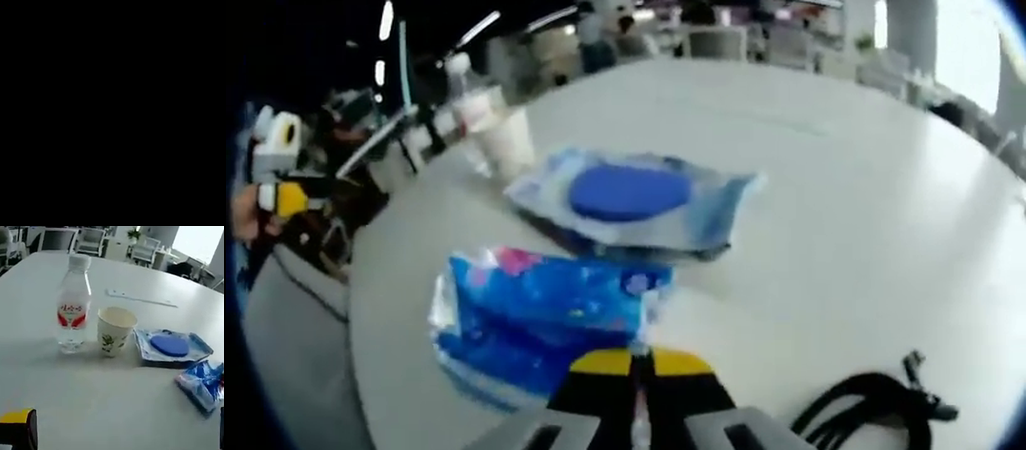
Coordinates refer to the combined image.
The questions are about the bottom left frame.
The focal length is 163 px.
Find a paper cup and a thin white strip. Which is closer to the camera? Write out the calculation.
Paper cup: pixel (115, 331), depth: about 27.1 cm
Thin white strip: pixel (142, 298), depth: about 58.9 cm
Comparison: 27.1 < 58.9
Closer to the camera: paper cup
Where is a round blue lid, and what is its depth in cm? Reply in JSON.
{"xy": [171, 344], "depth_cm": 38.2}
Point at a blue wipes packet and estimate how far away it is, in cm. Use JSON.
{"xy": [203, 383], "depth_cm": 28.7}
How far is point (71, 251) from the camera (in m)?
1.695
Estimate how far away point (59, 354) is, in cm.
28.8
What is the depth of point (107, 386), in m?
0.263
